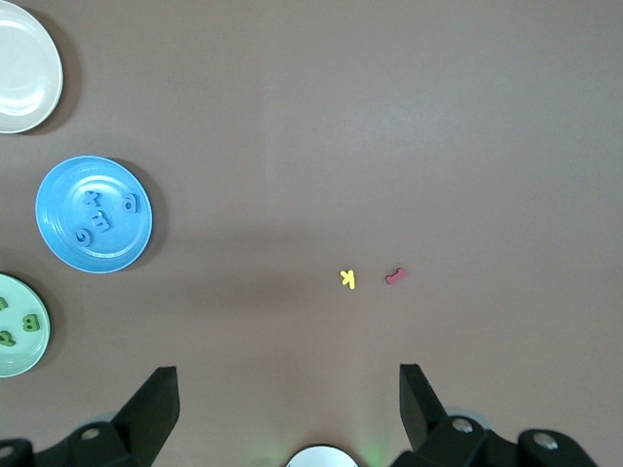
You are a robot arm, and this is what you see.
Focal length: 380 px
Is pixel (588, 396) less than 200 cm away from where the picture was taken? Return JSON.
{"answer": true}
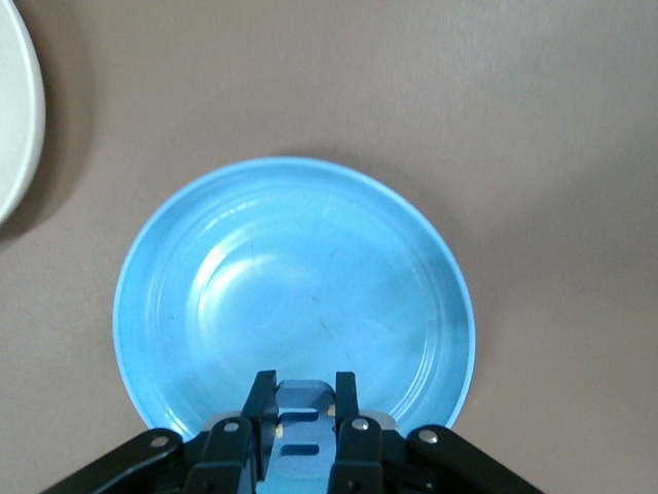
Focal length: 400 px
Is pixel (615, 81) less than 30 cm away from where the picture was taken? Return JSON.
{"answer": true}
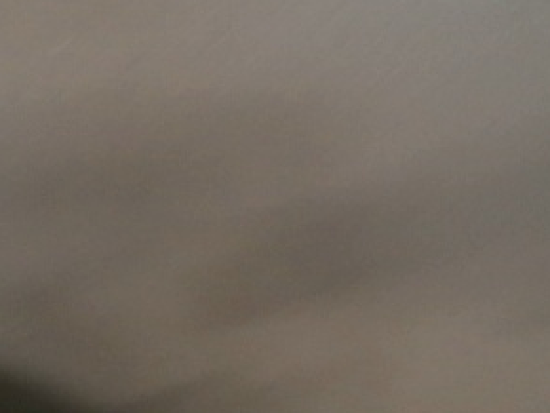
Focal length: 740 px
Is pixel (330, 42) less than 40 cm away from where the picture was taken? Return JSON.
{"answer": true}
